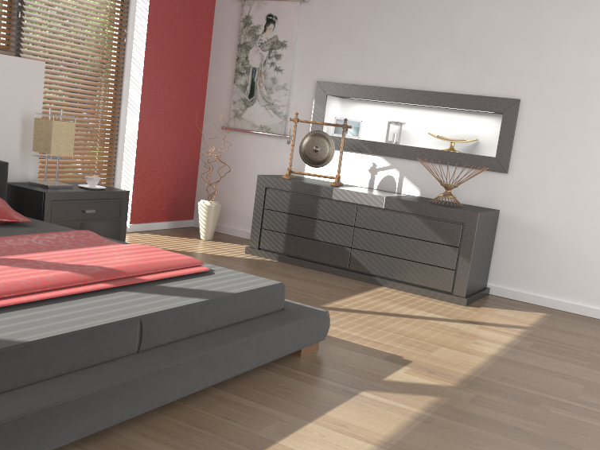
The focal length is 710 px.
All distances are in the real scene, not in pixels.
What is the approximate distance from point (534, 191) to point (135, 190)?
3.03m

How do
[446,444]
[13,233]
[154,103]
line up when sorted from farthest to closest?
[154,103] > [13,233] > [446,444]

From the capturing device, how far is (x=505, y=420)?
265cm

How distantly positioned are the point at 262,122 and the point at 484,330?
109 inches

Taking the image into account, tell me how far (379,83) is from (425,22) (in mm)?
545

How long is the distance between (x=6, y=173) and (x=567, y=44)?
144 inches

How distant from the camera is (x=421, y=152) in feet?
17.1

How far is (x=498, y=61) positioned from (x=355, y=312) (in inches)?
84.0

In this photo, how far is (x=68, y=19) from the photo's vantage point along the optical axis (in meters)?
5.01

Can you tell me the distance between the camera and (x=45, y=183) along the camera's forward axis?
4.49 meters

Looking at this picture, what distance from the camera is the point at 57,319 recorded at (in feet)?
7.23

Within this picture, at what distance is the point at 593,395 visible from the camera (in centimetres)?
307

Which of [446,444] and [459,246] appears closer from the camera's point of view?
[446,444]

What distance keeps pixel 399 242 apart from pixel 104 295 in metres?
2.60

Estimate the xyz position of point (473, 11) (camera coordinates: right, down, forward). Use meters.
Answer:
(1.22, -1.49, 4.97)

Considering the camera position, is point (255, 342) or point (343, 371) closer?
point (255, 342)

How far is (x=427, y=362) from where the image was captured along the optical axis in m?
3.25

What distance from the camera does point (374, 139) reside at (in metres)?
5.67

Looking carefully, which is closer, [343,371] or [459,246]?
[343,371]

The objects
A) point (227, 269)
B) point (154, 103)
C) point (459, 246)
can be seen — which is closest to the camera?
point (227, 269)

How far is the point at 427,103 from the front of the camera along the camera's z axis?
5155mm

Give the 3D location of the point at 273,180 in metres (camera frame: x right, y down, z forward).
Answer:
(-0.20, -0.33, 5.22)

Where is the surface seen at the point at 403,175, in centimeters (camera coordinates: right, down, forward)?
(77, -37, 530)
